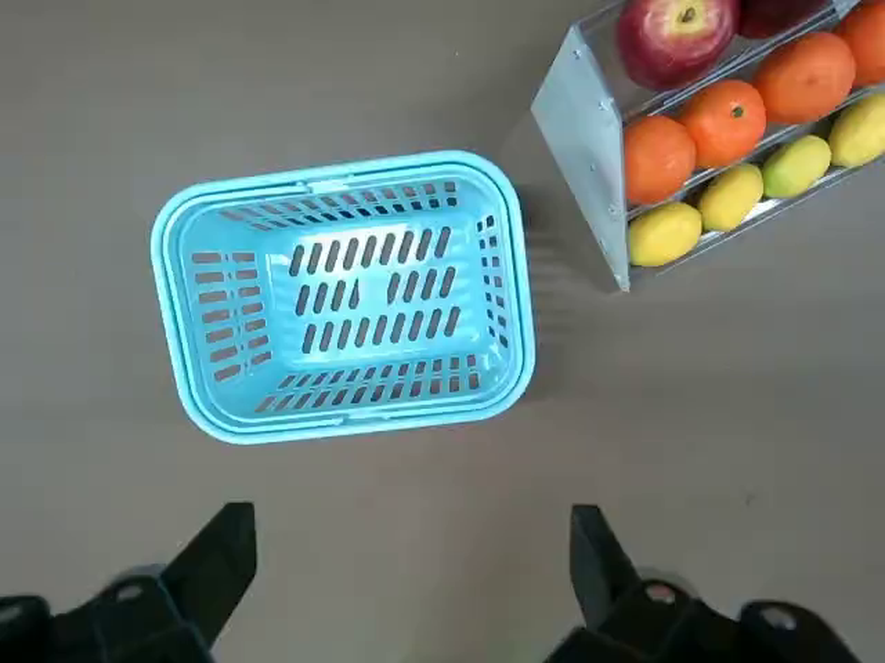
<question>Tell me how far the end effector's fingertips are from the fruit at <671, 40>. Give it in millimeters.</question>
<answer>363</answer>
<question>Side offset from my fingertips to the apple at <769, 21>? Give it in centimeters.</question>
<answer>right by 23.4</answer>
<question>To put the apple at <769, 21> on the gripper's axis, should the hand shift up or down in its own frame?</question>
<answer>up</answer>
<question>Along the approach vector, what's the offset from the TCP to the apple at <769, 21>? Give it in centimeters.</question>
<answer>25.9</answer>
